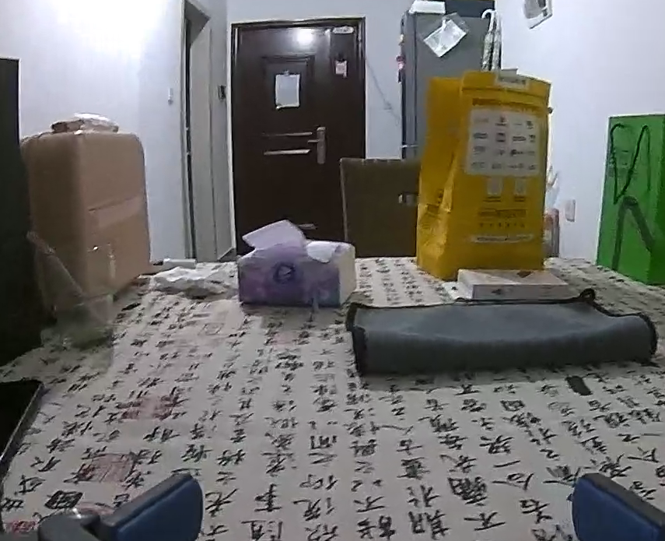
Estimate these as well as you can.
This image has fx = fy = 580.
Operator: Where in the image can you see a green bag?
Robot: (653, 199)
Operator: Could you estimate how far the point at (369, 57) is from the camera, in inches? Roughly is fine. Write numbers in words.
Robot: one hundred eighty-eight inches
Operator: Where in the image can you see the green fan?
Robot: not visible
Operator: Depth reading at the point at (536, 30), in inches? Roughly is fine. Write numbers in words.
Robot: ninety-eight inches
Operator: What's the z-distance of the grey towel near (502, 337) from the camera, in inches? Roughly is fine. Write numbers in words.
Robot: twenty inches
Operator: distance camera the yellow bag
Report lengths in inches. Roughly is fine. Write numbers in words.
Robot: thirty-one inches
